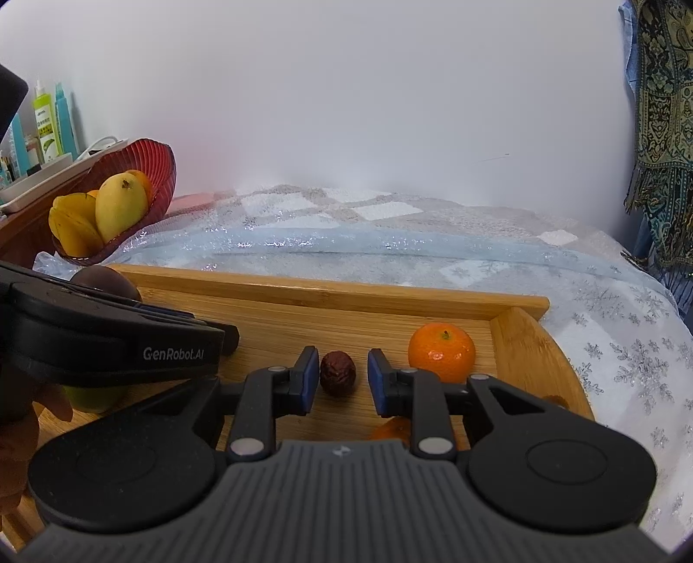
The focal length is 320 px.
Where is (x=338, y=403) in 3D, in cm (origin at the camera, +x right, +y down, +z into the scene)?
(-0.3, 6.9, 16.6)

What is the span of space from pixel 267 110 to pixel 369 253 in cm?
33.4

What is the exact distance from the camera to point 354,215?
1.343 ft

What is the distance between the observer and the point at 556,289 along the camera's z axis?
251 millimetres

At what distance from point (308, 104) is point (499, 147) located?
30.7cm

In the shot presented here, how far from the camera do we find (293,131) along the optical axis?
48.6 centimetres

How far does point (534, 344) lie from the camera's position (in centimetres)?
16.2

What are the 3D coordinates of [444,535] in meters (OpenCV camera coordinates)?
(0.015, 0.038, 0.034)

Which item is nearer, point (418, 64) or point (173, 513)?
point (173, 513)

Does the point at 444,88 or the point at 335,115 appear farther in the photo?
the point at 335,115

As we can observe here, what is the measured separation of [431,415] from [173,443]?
5.9cm

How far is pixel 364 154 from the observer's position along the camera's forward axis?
0.488 metres

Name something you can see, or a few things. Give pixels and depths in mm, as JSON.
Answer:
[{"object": "mandarin", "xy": [441, 353], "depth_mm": 158}]

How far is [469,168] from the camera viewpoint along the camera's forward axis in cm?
46.2

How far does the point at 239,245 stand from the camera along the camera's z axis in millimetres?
318

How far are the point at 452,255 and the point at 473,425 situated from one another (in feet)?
0.786

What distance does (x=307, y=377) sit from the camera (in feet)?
0.339
